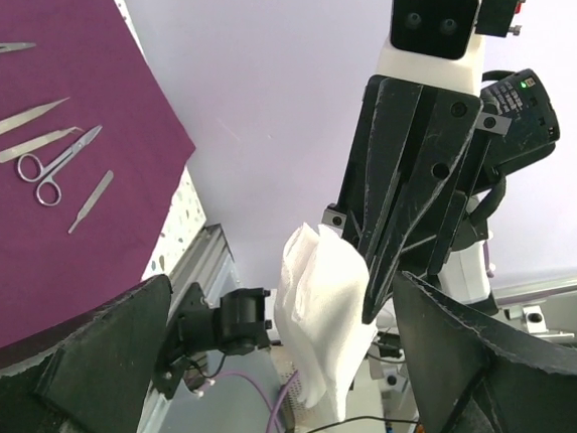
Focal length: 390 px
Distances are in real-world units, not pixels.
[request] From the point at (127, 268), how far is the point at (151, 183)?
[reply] 15.7 centimeters.
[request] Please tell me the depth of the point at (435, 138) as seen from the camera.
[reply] 18.9 centimeters.
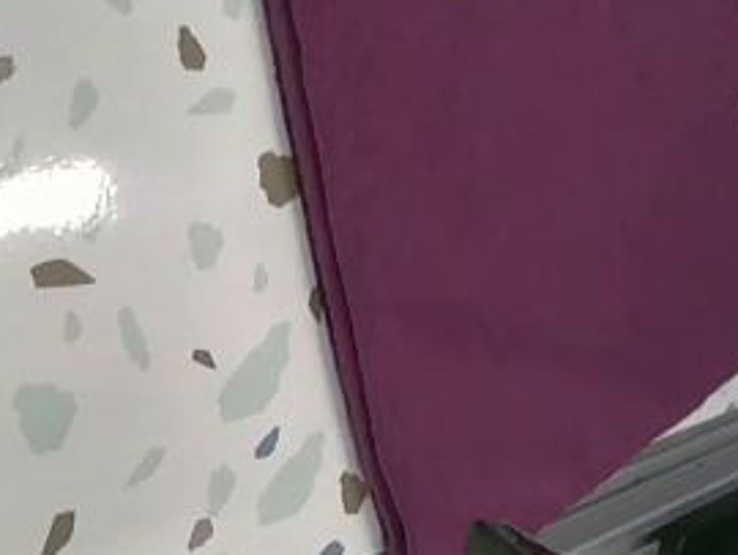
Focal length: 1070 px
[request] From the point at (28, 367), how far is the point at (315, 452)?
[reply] 11.3 centimeters.
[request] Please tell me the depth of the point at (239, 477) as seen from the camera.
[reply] 32.8 centimeters.
